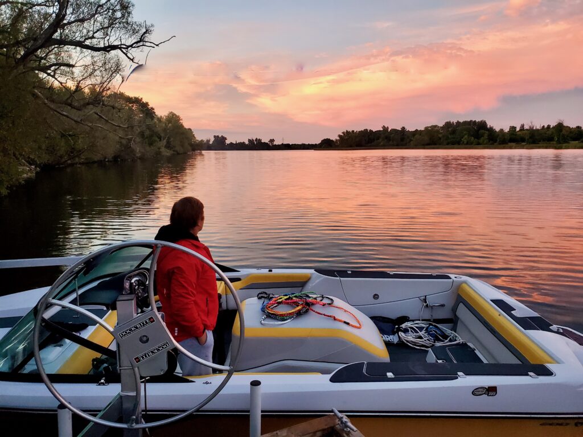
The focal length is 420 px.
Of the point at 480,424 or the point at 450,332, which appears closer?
the point at 480,424

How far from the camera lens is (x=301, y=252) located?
9.83 m

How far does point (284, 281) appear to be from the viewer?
4180 mm

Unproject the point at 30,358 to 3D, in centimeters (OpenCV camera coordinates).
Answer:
(-155, 83, 251)

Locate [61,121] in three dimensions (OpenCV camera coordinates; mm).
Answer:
(-13319, -5628, 24453)

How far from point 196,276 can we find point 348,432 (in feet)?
3.61

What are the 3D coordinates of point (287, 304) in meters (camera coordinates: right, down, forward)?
(-0.03, 0.66, 3.22)

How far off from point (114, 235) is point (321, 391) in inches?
433

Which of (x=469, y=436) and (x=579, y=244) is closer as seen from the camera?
(x=469, y=436)

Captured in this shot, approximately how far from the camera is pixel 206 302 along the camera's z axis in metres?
2.40

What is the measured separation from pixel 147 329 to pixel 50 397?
1079 millimetres

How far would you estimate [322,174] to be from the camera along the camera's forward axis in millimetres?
33031

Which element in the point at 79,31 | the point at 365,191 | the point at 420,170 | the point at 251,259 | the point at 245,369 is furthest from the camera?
the point at 420,170

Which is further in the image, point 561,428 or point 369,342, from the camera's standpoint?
point 369,342

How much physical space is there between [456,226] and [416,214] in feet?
6.68

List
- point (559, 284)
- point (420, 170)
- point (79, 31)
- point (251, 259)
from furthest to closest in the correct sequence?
point (420, 170) > point (79, 31) > point (251, 259) > point (559, 284)

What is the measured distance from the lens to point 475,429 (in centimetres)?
243

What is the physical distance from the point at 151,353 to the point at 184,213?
77cm

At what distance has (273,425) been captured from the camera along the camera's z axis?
7.85 feet

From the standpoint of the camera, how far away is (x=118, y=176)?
113ft

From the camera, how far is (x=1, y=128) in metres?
15.0

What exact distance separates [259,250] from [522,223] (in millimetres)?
8253

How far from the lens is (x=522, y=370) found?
248cm
